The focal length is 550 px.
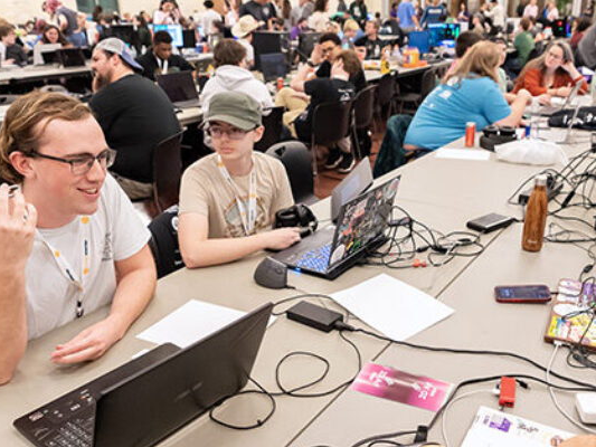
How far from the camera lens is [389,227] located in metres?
2.20

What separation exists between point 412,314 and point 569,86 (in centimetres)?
436

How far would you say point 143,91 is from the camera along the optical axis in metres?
3.82

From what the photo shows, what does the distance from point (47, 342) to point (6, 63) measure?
832 cm

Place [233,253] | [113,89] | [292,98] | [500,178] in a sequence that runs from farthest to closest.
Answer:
[292,98]
[113,89]
[500,178]
[233,253]

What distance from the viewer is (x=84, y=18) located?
37.7ft

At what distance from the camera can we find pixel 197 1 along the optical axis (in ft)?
68.1

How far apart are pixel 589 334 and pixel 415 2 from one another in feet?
53.6

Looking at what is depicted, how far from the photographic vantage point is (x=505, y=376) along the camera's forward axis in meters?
1.28

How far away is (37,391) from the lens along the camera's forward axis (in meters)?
1.38

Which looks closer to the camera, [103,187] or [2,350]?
[2,350]

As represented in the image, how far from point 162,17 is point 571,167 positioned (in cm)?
1127

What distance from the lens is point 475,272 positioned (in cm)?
184

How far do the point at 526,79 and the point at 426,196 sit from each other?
3.16 m

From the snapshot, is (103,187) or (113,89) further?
(113,89)

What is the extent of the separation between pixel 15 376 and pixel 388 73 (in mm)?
6004

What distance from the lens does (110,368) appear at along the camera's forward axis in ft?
4.77

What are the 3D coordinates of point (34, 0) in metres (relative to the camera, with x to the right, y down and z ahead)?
(-7.26, -6.31, 16.67)

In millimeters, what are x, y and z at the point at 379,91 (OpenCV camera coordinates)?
(973, -1543, 6302)

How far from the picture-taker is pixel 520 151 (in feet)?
9.70

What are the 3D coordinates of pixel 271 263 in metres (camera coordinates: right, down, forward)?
(-0.08, 0.13, 1.84)

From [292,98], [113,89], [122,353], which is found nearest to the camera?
[122,353]

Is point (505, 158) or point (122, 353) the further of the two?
point (505, 158)
